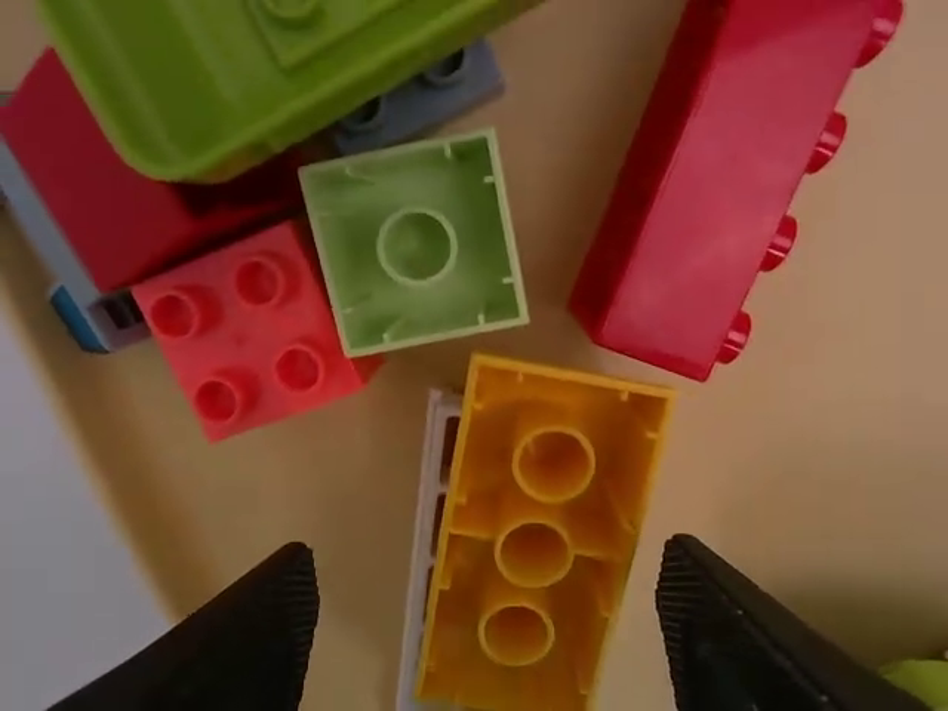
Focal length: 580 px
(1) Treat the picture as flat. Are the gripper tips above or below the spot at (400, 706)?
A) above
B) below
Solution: A
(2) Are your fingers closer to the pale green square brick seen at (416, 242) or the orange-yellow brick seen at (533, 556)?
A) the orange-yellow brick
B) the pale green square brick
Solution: A
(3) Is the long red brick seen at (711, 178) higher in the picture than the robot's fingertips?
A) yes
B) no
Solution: A
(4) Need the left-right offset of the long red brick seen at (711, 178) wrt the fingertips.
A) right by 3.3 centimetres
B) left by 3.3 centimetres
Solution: A
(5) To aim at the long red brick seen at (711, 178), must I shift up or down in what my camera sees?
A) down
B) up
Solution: B
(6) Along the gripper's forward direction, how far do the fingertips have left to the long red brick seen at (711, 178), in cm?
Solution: 1.8 centimetres
